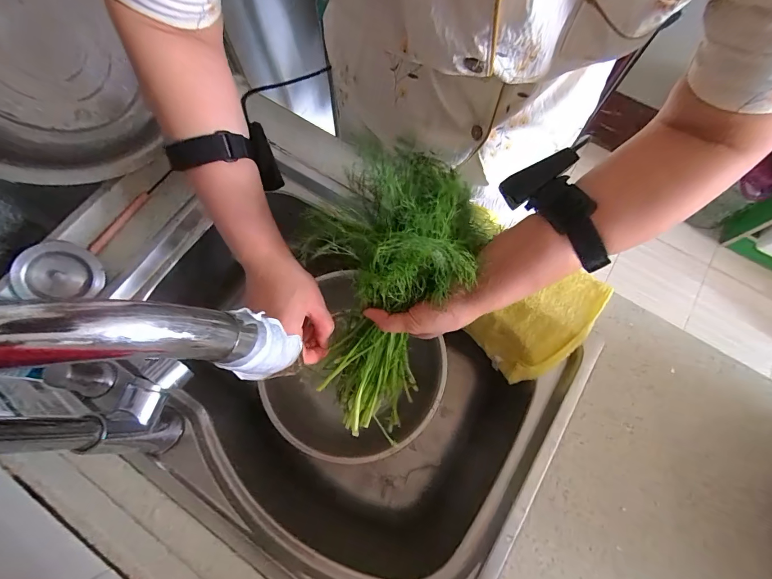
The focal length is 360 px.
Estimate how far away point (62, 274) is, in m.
0.44
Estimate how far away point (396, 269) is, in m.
0.32
